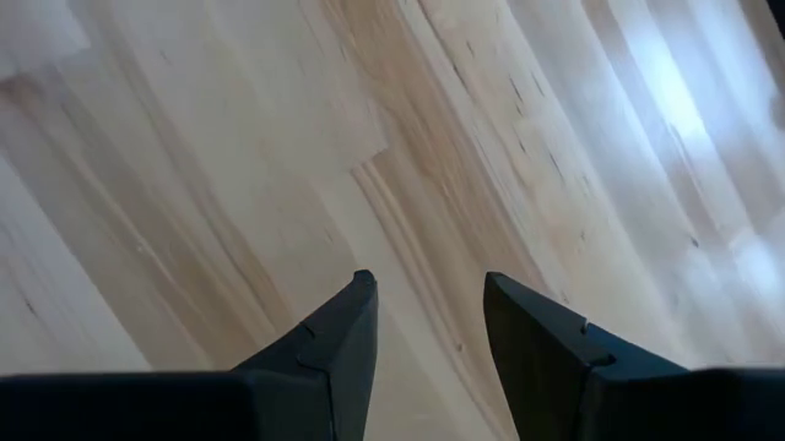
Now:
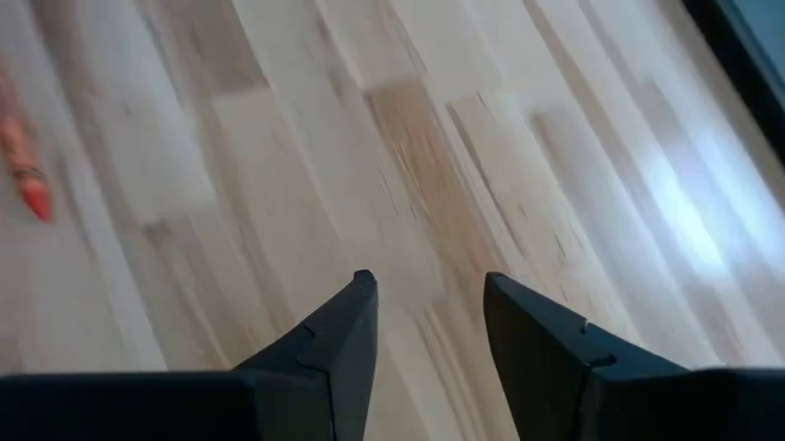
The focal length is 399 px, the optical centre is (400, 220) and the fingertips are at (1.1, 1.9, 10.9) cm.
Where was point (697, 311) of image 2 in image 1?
[685, 203]
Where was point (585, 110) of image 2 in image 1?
out of view
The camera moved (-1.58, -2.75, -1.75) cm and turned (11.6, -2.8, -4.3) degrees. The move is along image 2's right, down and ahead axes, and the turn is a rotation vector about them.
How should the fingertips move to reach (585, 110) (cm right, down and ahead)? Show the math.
In image 1: out of view, so can't triangulate
Estimated depth ≈ 25.7 cm
Right of the camera = (x - centre x) · depth / focal length = (585 - 400) · 25.7 / 399 = 11.9 cm
Down from the camera = (y - centre y) · depth / focal length = (110 - 220) · 25.7 / 399 = -7.1 cm
Offset = (right, down, depth) - fingertips = (11.9, -7.1, 25.7) - (1.1, 1.9, 10.9) = (10.8, -9.0, 14.8) cm
Would the fingertips close on that exact spot? no
